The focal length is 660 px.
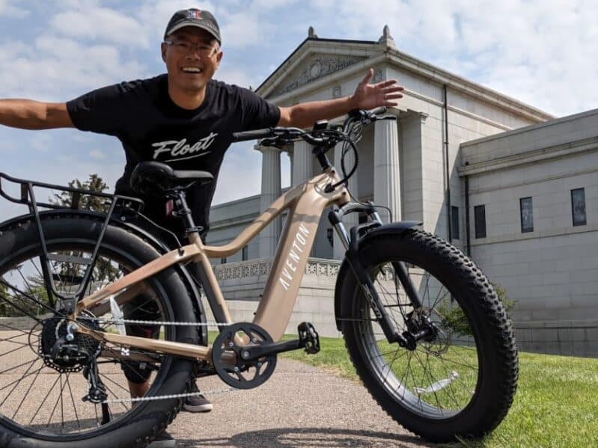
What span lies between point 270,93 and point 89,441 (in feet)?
117

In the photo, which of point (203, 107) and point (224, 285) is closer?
point (203, 107)

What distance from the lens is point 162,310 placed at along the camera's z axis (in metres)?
2.81

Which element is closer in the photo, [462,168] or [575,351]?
[575,351]

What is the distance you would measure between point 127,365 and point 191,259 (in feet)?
1.82

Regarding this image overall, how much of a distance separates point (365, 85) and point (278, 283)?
1334mm

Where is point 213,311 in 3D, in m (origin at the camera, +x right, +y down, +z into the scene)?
(-0.39, 0.40, 3.03)

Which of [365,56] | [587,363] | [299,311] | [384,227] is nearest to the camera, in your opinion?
[384,227]

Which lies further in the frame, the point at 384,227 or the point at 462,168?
the point at 462,168

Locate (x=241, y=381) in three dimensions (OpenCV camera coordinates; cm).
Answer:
(-25, 68, 283)

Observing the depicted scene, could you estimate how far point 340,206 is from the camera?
352 centimetres

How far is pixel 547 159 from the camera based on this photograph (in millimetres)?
29287

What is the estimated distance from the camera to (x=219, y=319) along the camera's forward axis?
117 inches

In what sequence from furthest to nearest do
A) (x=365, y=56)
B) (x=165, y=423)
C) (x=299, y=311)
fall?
(x=365, y=56)
(x=299, y=311)
(x=165, y=423)

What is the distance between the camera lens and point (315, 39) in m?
33.8

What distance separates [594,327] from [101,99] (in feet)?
86.8

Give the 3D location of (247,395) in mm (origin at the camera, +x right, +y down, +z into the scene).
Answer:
(-373, 1241, 4754)

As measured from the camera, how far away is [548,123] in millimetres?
29599

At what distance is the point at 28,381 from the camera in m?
5.50

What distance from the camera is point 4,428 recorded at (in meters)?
2.41

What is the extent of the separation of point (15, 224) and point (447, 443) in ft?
6.86

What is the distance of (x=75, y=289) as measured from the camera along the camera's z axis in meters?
2.70

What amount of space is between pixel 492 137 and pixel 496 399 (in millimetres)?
31383
